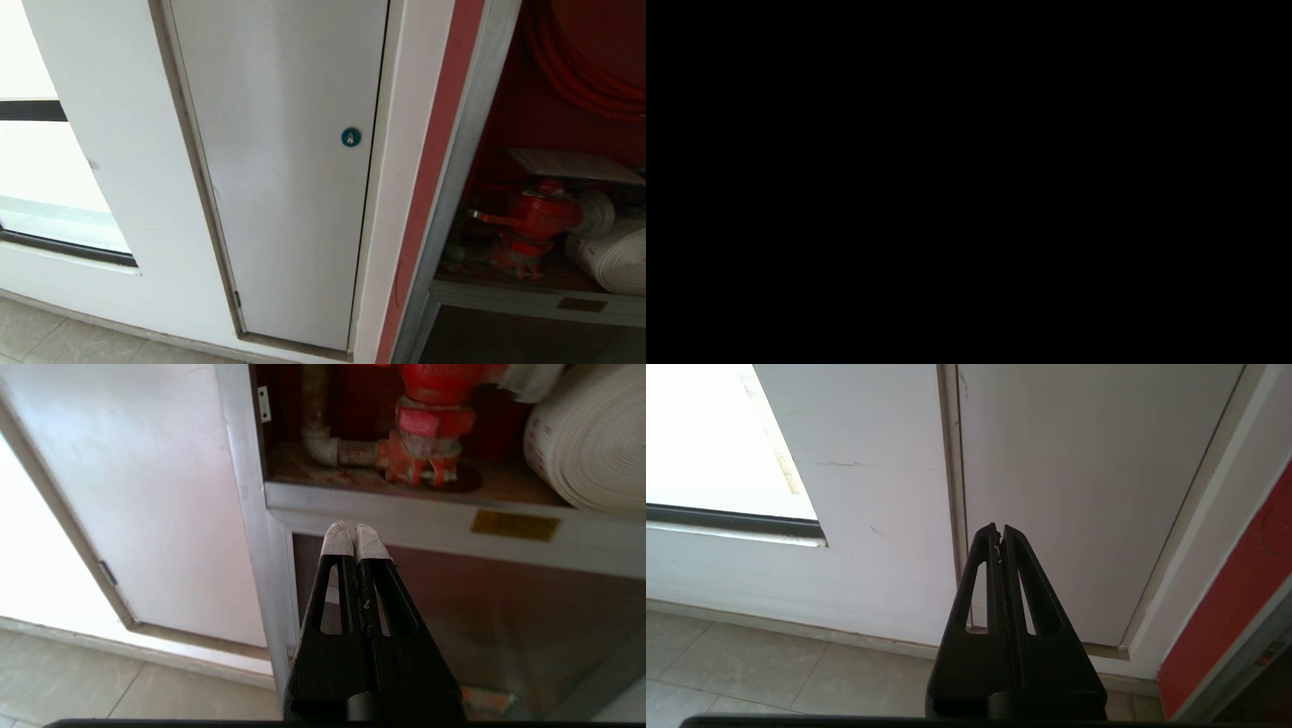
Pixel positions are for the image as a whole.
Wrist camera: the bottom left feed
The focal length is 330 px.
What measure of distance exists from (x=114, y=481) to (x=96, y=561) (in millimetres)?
345

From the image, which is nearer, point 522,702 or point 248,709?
point 522,702

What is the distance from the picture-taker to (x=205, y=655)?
1.15 metres

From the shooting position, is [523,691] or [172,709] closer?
[523,691]

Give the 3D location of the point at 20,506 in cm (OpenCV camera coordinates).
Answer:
(-79.7, -10.7, 85.2)

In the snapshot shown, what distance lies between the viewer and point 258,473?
1.351 ft

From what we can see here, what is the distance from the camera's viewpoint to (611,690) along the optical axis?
50.7cm

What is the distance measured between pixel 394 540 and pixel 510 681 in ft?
1.16

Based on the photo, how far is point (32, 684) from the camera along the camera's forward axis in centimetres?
119.0

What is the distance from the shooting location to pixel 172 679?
1.21 metres

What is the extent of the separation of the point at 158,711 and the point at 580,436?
1.34 meters

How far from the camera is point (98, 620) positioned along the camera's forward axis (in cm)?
116.6

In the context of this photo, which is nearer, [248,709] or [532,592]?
[532,592]

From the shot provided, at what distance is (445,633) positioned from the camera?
52.2cm

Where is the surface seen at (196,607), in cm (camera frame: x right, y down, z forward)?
(-40.3, 19.0, 102.4)

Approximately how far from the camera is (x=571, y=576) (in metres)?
0.40

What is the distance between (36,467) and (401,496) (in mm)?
885
